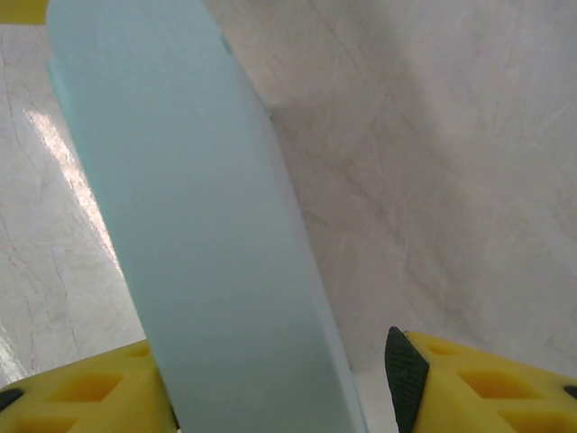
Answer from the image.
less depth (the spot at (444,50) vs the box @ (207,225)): The box @ (207,225).
